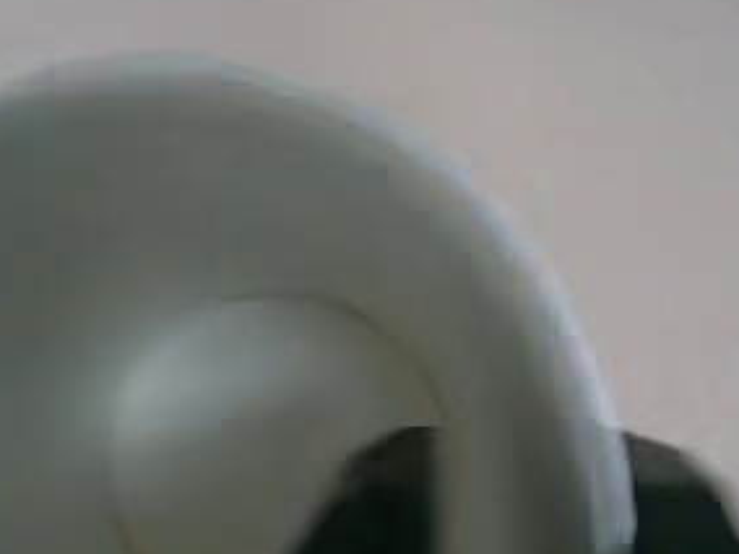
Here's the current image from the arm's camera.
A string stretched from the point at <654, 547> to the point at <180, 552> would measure three inches.
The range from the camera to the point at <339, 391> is five inches.
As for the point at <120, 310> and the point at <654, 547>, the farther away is the point at <120, 310>.
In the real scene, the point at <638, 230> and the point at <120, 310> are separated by three inches, point to point.
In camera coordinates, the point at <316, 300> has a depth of five inches.
